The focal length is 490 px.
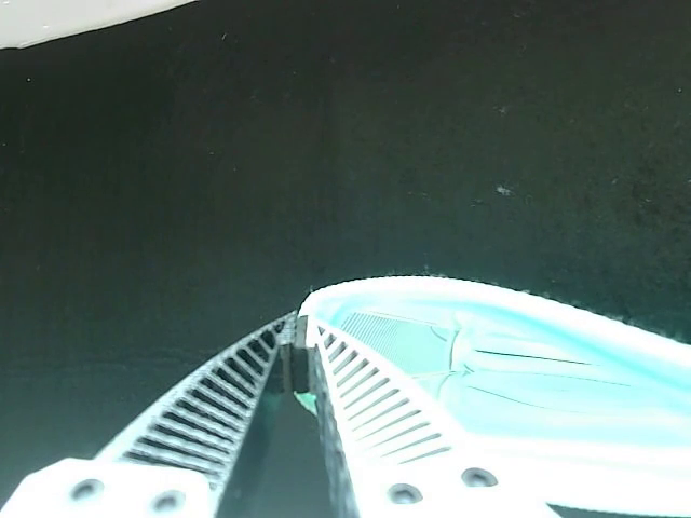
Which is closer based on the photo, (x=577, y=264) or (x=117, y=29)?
(x=577, y=264)

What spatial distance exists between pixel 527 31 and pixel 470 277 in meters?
0.169

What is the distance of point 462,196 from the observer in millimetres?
322

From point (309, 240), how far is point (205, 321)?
98 millimetres

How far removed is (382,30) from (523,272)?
0.199 m

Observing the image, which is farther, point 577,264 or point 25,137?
point 25,137

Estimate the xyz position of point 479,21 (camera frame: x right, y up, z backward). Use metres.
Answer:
(0.092, 0.162, -0.335)

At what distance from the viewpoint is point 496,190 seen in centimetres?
31.7

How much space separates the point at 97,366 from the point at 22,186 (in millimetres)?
175

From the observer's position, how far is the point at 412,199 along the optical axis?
331 millimetres

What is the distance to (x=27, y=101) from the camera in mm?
431

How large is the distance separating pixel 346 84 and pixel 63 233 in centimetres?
26.0

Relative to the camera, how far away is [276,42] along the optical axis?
0.377m

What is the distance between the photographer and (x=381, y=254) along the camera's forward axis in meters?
0.332

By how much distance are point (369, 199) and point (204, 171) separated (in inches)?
5.30

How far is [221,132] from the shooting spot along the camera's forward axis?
1.244 feet

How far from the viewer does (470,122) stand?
0.328m

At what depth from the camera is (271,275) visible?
35.1 cm

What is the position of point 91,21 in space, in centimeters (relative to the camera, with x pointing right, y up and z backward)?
(-20.8, 19.5, -40.0)

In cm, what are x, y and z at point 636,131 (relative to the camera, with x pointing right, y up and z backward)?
(17.8, 7.8, -30.0)
